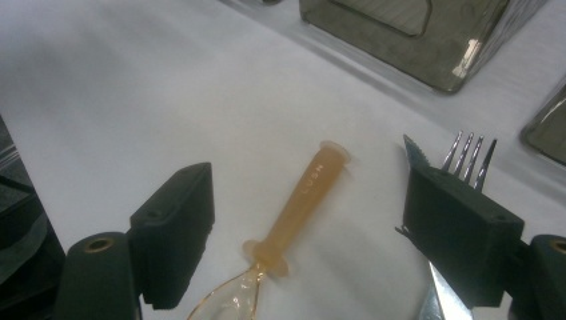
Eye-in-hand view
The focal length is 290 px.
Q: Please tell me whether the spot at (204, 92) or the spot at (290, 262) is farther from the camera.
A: The spot at (204, 92).
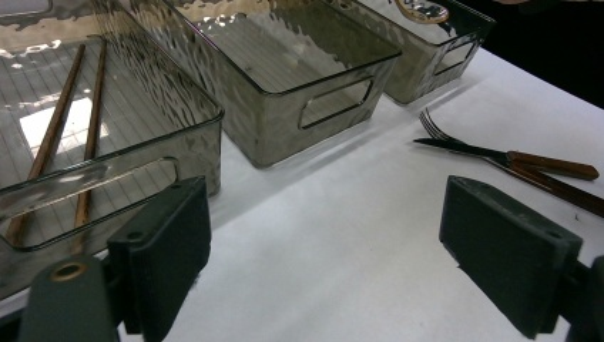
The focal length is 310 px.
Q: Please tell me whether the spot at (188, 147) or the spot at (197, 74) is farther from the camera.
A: The spot at (197, 74).
